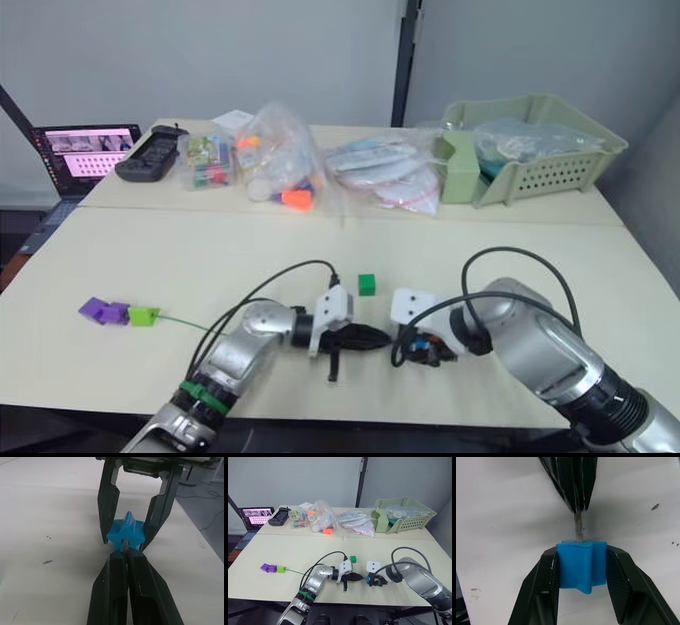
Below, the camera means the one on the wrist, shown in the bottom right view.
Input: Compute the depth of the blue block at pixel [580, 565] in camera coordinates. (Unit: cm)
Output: 7.9 cm
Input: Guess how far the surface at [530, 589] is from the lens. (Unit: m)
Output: 0.061 m
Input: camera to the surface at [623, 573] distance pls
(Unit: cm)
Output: 6.4 cm
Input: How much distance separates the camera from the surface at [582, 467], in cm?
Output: 7.5 cm
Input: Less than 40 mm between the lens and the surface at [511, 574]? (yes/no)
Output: no
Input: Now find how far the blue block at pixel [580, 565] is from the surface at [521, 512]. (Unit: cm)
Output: 6.4 cm
